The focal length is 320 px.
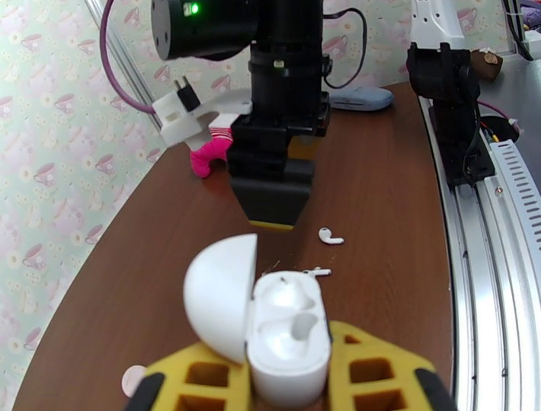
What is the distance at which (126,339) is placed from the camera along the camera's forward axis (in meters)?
0.402

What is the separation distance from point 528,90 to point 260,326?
0.600 meters

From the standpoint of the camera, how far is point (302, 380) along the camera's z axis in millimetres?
64

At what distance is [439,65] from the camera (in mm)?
312

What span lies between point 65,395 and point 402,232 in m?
0.559

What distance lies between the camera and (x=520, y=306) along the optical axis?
20.6 cm

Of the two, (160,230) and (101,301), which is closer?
(101,301)

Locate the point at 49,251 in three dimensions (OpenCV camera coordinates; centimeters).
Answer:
(-50.4, 11.5, 58.9)

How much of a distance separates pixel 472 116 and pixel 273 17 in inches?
12.24

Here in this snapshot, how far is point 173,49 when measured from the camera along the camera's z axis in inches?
6.63

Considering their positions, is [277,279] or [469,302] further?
[469,302]

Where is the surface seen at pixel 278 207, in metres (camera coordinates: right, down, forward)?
(0.006, 0.001, 0.236)

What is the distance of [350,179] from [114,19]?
0.858 m

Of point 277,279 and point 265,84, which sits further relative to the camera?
point 265,84

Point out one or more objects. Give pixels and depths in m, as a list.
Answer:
- white charging case [288,345]: 0.066 m

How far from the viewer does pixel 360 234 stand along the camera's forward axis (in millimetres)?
368

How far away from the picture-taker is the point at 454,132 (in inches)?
14.64

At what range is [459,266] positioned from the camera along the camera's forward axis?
27.4 cm
